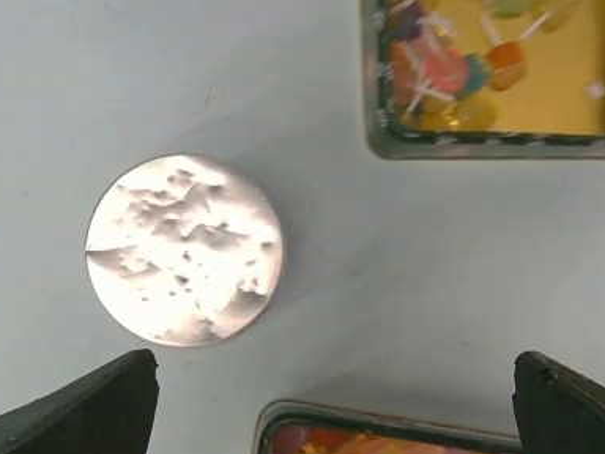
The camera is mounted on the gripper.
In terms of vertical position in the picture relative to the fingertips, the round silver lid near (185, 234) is further up.
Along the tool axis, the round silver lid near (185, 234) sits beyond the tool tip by 10.0 centimeters.
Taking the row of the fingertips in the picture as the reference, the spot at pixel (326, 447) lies below it.
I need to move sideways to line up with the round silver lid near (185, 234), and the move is 6.3 centimeters left.
